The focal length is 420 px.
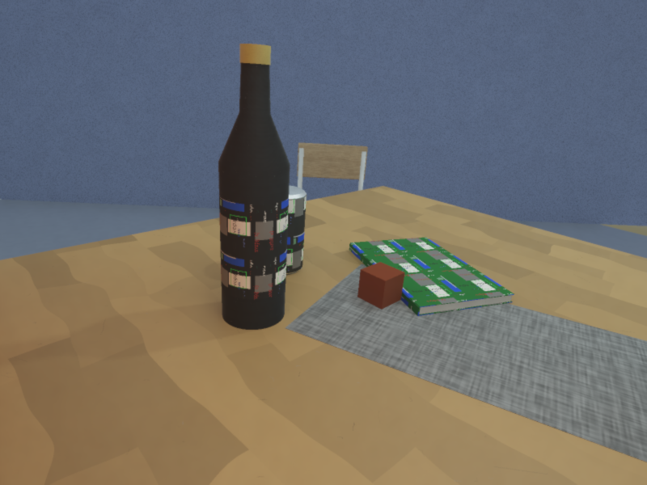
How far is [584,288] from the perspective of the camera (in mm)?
650

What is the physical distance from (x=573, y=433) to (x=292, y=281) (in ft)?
1.221

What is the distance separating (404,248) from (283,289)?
29.3cm

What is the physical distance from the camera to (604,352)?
0.491m

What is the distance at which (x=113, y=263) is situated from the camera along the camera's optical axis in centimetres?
62.7

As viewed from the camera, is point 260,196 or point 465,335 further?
point 465,335

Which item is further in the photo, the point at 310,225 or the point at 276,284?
the point at 310,225

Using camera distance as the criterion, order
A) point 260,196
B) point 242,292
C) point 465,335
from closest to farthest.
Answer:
point 260,196 → point 242,292 → point 465,335

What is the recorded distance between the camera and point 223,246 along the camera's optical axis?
18.33 inches

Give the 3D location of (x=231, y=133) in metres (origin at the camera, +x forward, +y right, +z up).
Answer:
(0.432, -0.094, 0.111)

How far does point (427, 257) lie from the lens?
691mm

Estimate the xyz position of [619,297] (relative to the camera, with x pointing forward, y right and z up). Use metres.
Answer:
(0.632, 0.442, -0.081)

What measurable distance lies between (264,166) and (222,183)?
51mm

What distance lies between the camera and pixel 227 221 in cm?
44.8

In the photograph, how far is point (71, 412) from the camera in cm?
35.6

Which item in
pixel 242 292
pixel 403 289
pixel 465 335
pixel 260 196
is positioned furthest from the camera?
pixel 403 289

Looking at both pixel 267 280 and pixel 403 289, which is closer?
pixel 267 280

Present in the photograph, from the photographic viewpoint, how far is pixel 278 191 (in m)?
0.442

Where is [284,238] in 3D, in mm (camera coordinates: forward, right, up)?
(472, -44, 5)

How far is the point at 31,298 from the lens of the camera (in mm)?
519

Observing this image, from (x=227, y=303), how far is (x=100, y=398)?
6.21 inches

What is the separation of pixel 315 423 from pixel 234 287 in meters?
0.177

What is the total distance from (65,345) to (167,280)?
16.5 cm
